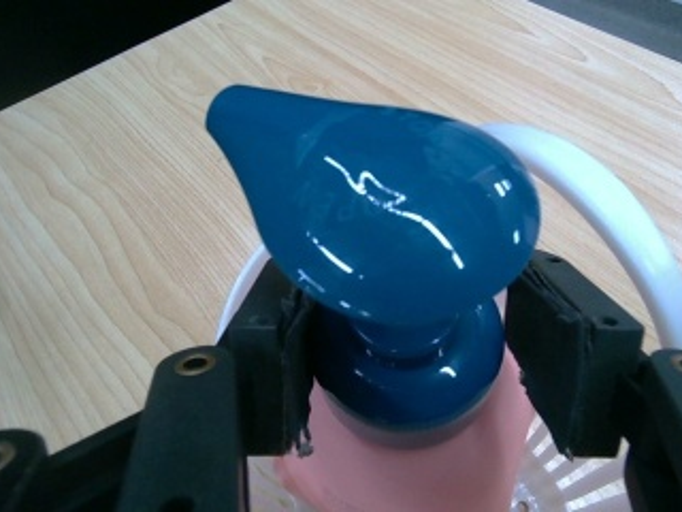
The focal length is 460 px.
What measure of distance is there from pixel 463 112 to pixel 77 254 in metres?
0.26

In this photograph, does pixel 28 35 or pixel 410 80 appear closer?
pixel 410 80

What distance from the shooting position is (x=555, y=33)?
1.159 ft

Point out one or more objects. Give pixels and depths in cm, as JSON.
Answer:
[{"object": "pump bottle", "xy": [391, 265], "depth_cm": 5.9}]

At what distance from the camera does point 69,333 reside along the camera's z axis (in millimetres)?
256

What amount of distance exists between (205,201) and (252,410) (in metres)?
0.24

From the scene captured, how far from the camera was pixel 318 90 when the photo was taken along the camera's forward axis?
1.145ft

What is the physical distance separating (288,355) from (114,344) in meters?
0.21

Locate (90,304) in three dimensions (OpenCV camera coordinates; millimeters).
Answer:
(-138, 26, 265)

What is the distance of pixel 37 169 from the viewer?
33.8cm

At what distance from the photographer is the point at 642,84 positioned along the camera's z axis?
0.31 metres

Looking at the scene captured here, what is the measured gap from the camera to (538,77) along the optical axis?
326 mm

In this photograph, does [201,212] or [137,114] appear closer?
[201,212]

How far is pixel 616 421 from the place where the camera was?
69 millimetres

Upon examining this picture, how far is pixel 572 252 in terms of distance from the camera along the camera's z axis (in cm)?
24.2

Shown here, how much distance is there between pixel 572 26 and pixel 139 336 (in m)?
0.38

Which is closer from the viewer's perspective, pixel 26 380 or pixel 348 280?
pixel 348 280

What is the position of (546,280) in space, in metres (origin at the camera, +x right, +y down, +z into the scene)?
(0.038, 0.004, 0.083)
